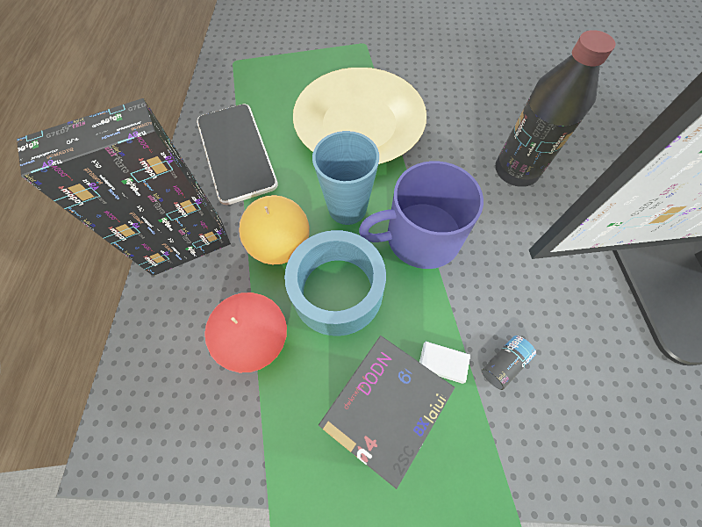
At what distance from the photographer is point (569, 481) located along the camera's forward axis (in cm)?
32.4

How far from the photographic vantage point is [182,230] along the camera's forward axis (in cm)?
36.9

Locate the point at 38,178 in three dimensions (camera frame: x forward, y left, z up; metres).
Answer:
(0.256, 0.222, 0.060)

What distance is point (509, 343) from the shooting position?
358 millimetres

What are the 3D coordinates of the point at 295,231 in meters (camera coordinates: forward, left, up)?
(0.369, 0.057, 0.033)

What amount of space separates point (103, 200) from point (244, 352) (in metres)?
0.171

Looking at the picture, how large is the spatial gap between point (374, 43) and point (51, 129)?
0.479 metres

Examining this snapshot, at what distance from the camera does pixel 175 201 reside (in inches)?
13.08

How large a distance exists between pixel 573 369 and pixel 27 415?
75.5cm

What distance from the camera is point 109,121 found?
10.56 inches

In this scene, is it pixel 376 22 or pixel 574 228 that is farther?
pixel 376 22

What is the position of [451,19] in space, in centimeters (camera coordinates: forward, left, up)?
(60.2, -16.8, 40.7)

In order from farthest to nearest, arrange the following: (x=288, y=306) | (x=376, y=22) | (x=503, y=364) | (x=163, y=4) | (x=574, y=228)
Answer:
(x=163, y=4) > (x=376, y=22) > (x=288, y=306) > (x=503, y=364) > (x=574, y=228)

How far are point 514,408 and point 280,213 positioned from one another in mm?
300

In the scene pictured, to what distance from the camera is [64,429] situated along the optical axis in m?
0.622

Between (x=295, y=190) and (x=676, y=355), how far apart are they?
450mm

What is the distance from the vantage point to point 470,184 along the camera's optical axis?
37.1 centimetres

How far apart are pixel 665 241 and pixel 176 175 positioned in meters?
0.391

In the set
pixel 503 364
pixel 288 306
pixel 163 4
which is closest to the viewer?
pixel 503 364

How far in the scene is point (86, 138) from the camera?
0.262m

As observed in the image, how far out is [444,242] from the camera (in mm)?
354

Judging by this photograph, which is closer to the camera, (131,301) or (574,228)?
(574,228)

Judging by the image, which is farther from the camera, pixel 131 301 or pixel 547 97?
pixel 131 301
